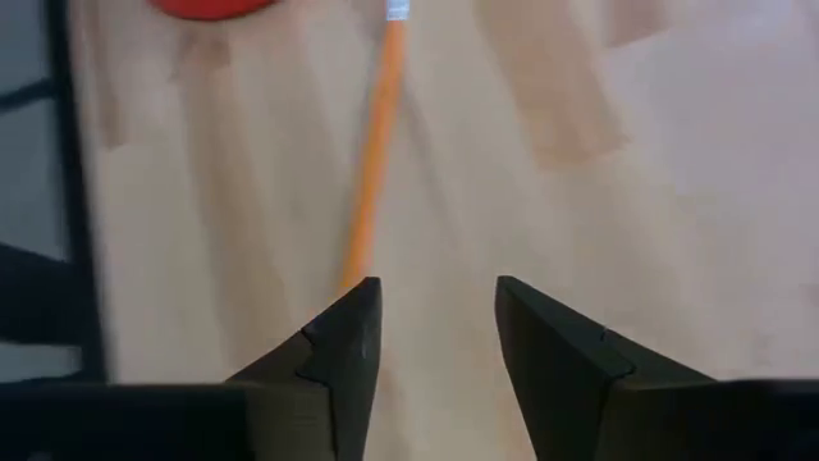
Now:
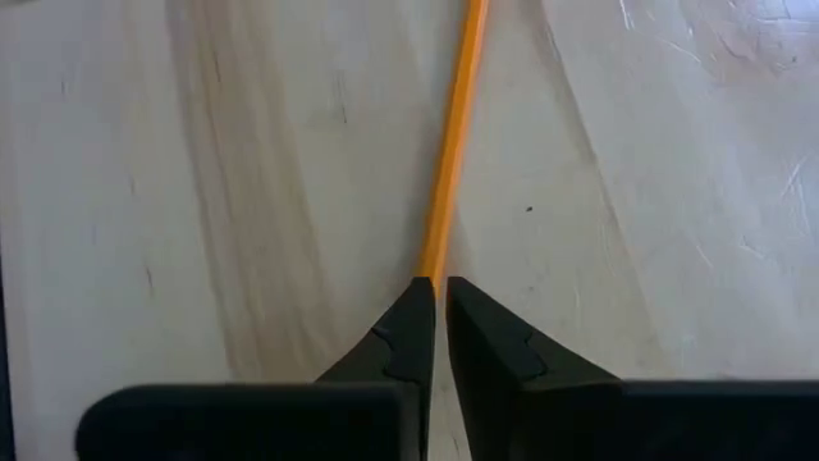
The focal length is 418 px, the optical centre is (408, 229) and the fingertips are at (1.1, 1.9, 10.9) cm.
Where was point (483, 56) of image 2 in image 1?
[385, 156]
